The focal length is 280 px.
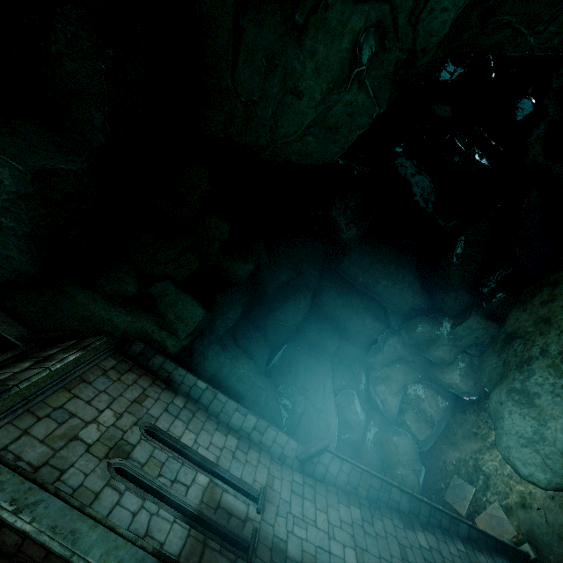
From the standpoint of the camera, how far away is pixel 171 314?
317 inches

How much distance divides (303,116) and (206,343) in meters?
6.90

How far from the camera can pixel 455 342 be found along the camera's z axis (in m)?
14.2

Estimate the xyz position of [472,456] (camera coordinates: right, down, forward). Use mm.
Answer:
(8114, 7405, 11938)

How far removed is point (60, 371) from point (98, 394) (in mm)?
887

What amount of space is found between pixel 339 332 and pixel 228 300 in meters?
7.78

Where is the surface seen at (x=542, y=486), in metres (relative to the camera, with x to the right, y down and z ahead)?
(4.65, 3.64, 5.02)

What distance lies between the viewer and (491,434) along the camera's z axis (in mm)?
11727

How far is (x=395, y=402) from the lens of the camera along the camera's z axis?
14242mm

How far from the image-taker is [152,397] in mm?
6859

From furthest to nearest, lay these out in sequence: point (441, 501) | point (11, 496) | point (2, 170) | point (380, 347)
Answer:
1. point (380, 347)
2. point (441, 501)
3. point (2, 170)
4. point (11, 496)

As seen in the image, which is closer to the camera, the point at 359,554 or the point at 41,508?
the point at 41,508

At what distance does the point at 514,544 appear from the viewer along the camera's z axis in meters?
8.95

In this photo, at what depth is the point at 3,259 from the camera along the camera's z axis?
638cm

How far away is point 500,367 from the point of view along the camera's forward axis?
7242 mm

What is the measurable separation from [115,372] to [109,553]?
3.85 metres

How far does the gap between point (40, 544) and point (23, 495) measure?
66 centimetres

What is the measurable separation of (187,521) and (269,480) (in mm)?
2238

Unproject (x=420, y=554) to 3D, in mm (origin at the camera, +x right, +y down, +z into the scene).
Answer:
(3411, 6724, 6930)

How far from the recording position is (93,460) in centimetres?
503

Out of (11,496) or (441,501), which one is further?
(441,501)

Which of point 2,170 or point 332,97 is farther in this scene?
point 332,97

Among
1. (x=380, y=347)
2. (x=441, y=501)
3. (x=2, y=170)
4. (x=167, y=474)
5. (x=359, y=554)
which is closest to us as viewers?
(x=2, y=170)
